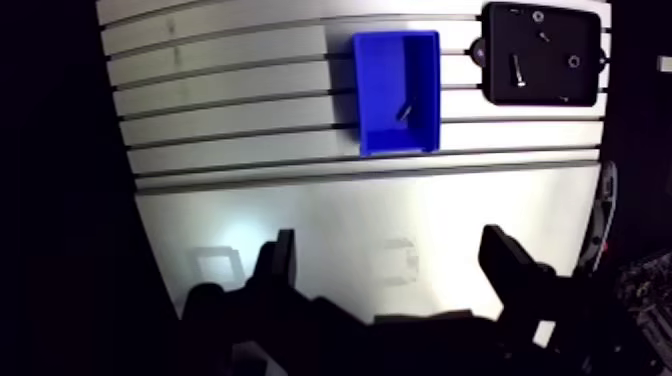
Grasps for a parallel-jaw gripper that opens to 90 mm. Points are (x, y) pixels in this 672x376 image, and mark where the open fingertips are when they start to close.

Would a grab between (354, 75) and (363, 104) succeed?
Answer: No

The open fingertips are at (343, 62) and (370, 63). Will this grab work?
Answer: Yes

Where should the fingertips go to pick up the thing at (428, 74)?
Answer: [[340, 89], [377, 85]]

